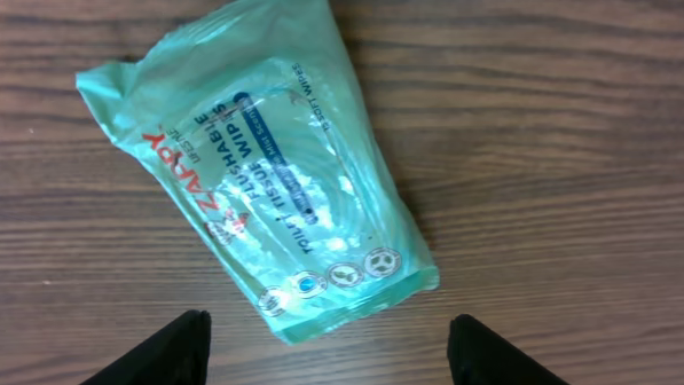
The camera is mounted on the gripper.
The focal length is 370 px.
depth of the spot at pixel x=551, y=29 0.125 m.
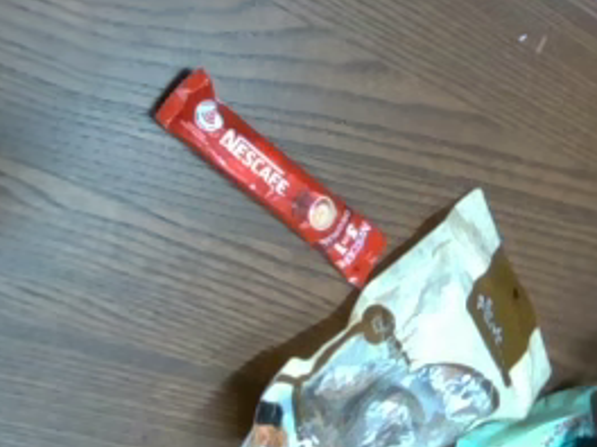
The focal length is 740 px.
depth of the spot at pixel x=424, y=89 0.436 m.
